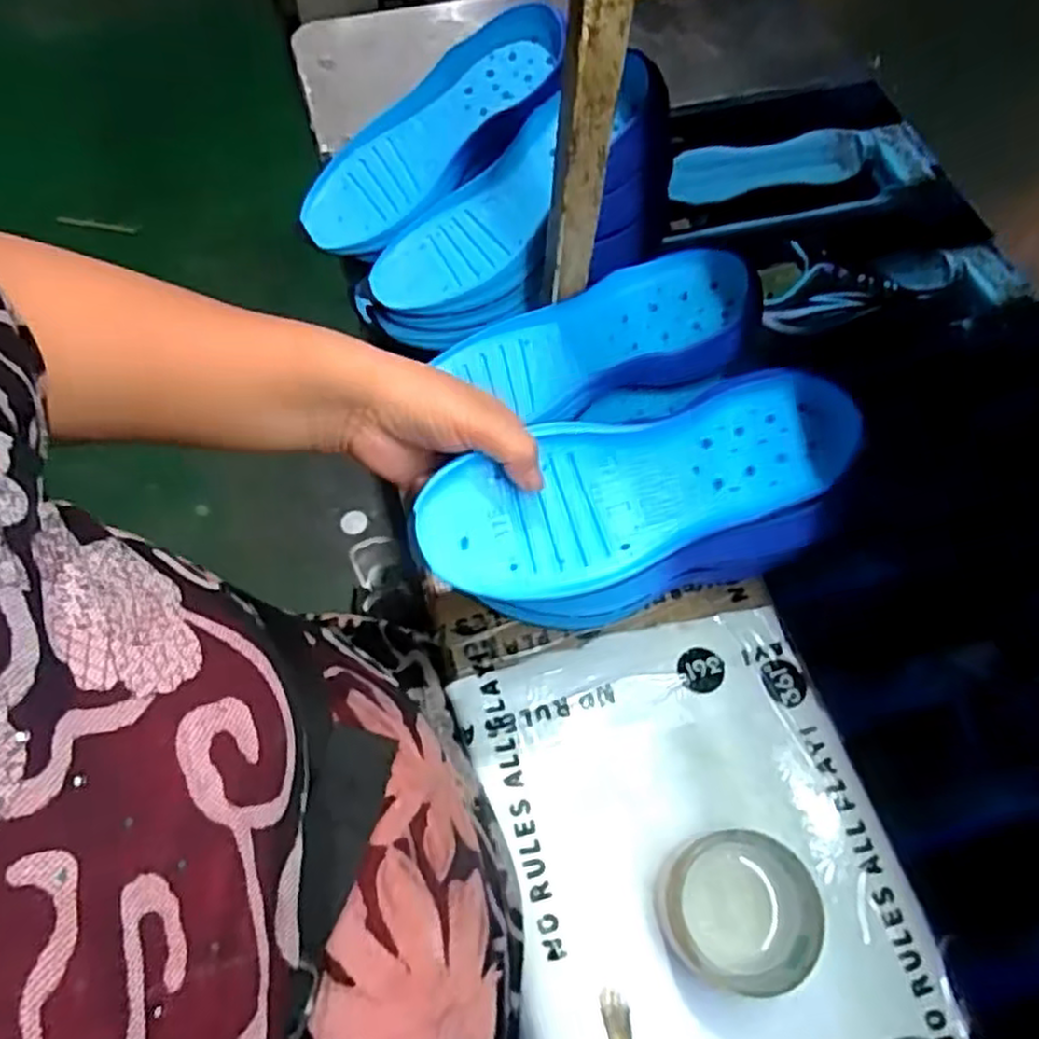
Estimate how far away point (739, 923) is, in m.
0.402
